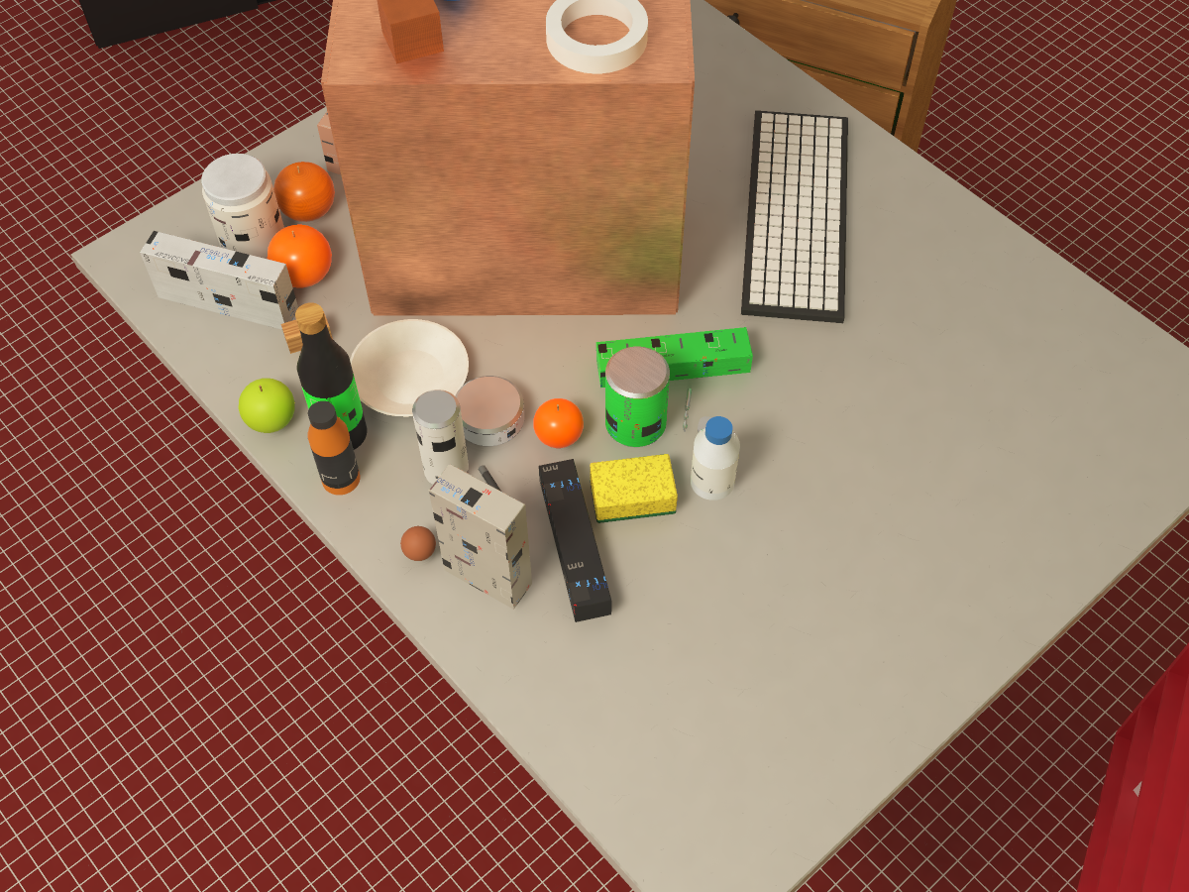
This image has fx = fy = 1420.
Q1. Say which is nearer to the lens: the ball seen at (x=418, y=543) or point (x=400, y=639).
(A) point (x=400, y=639)
(B) the ball seen at (x=418, y=543)
A1. B

Q2. Say which is nearer to the lens: point (x=685, y=254) or the block seen at (x=410, y=28).
(A) point (x=685, y=254)
(B) the block seen at (x=410, y=28)
A2. B

Q3. Say which is nearer to the lens: the sponge seen at (x=633, y=488) or point (x=961, y=21).
(A) point (x=961, y=21)
(B) the sponge seen at (x=633, y=488)
A3. B

Q4. Say which is nearer to the lens: point (x=706, y=767) or point (x=68, y=846).
(A) point (x=706, y=767)
(B) point (x=68, y=846)
A4. A

Q5. Say which is nearer to the lens: point (x=290, y=171) or the bottle seen at (x=714, y=460).
(A) point (x=290, y=171)
(B) the bottle seen at (x=714, y=460)
A5. B

Q6. I want to know how far point (x=649, y=646) is from the camera.
(A) 13.82 m
(B) 1.56 m
(C) 6.68 m
(D) 3.23 m
A6. B

Q7. Please compute the straight-line distance between the block seen at (x=410, y=28) and the bottle seen at (x=714, y=460).
(A) 0.27 m
(B) 1.21 m
(C) 0.13 m
(D) 0.57 m
A7. D

